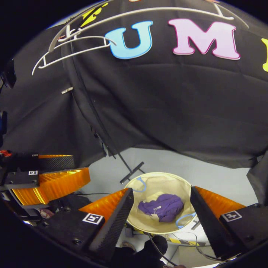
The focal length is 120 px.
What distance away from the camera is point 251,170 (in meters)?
0.619

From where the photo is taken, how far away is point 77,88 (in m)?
0.854

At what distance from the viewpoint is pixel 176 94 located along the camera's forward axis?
2.052 ft

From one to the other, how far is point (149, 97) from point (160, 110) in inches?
4.88

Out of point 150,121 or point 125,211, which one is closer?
point 125,211

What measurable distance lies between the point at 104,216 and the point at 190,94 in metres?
0.694

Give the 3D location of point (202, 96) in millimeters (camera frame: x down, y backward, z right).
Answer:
(-244, -552, 372)

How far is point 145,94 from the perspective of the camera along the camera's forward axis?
28.13 inches

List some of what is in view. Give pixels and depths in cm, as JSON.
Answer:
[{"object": "laundry hamper", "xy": [148, 223], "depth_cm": 43.4}]

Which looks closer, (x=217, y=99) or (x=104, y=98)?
(x=217, y=99)

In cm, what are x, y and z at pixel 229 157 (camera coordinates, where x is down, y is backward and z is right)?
(23.5, -76.5, 81.0)

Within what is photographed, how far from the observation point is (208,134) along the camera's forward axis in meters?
0.716

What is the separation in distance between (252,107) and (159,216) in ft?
2.914

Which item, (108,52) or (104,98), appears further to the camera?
(104,98)

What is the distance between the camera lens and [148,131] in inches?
37.23

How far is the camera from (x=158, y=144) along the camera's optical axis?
105.6cm

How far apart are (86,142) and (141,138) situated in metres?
0.542

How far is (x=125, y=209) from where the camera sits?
0.107 m
